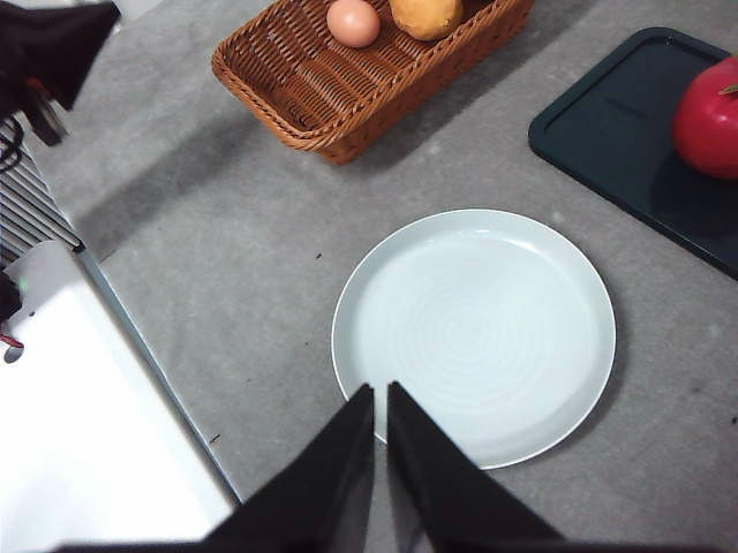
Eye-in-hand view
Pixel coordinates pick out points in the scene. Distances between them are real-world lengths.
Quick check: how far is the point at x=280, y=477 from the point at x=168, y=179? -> 19.4 in
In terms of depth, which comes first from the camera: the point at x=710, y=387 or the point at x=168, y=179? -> the point at x=710, y=387
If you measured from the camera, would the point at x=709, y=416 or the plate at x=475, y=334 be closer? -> the point at x=709, y=416
